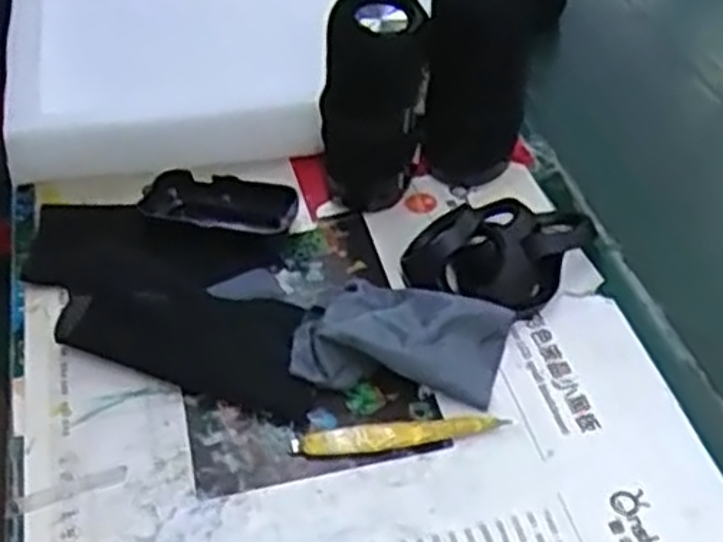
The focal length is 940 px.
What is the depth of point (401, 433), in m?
0.519
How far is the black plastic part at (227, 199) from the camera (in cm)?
66.6
